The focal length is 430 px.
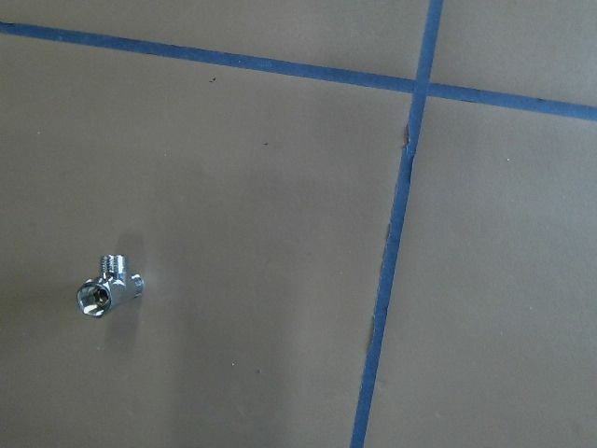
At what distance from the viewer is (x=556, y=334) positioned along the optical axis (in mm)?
326

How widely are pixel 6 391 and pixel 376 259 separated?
32.1 cm

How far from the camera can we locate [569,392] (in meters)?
0.326

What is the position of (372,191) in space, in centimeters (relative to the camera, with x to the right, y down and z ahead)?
(5.6, -2.4, 33.2)

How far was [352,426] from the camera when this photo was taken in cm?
33.7

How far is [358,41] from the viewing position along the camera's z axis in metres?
0.331

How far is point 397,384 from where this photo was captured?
0.334 m

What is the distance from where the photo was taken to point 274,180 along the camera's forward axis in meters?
0.337

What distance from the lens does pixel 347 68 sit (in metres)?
0.332

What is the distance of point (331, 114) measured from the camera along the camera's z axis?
0.333m

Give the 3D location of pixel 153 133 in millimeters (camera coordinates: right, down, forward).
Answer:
(-116, -70, 342)

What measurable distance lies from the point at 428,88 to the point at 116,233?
0.885 feet

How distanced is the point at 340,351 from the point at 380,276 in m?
0.066

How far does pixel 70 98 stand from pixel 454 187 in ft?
1.022

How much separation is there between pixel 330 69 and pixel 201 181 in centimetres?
13.3

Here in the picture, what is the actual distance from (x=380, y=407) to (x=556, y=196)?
0.687 feet

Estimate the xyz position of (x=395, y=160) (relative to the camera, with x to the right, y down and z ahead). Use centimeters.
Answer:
(7.4, -4.8, 33.1)

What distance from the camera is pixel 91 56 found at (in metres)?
0.344
